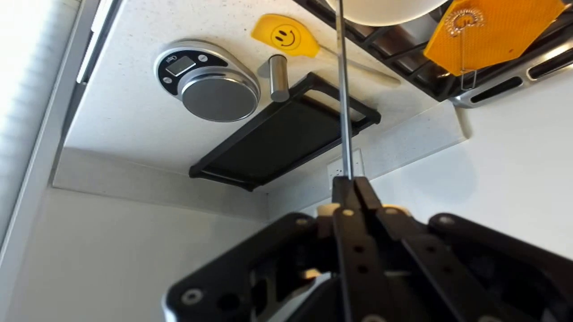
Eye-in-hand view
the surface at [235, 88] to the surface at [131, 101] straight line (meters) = 0.237
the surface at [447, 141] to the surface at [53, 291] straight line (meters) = 0.920
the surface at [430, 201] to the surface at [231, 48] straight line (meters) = 0.521
